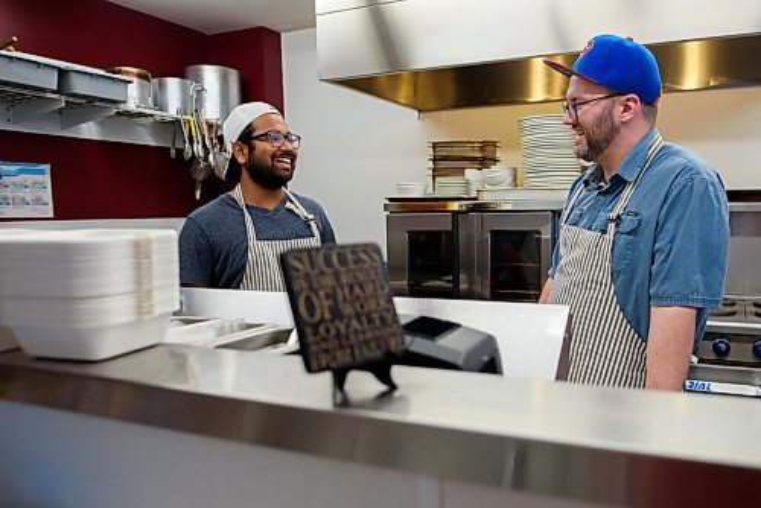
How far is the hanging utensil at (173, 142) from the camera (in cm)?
394.5
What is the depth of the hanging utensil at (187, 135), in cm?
384.2
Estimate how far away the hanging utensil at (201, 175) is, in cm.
405.5
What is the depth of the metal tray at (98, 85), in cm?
301.8
